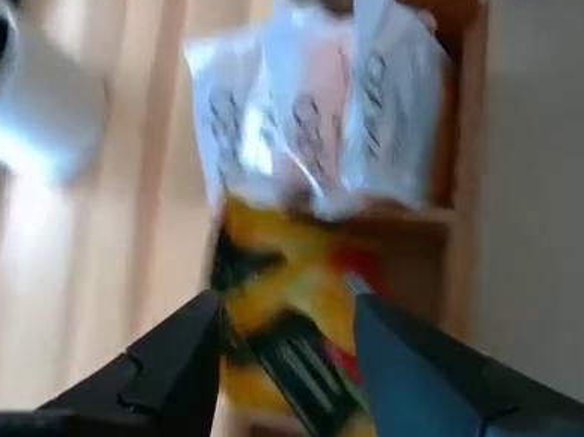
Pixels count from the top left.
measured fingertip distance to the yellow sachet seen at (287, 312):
1.9 in
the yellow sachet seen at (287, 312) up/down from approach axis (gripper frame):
0.9 in down
